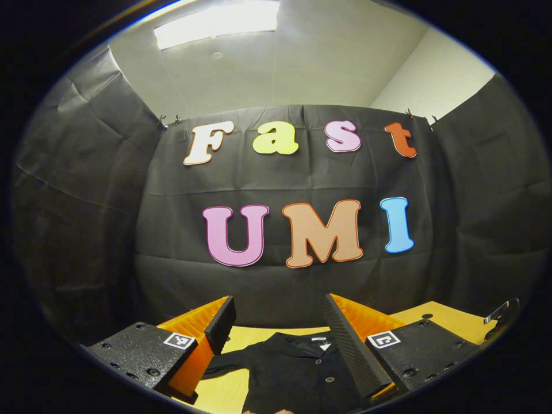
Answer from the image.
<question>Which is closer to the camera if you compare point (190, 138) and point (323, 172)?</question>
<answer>point (323, 172)</answer>
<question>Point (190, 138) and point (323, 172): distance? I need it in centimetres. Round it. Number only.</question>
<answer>82</answer>
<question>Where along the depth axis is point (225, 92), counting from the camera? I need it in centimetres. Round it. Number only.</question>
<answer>182</answer>
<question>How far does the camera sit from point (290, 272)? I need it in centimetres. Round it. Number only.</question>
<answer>68</answer>
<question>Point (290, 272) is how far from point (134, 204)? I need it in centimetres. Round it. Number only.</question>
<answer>88</answer>
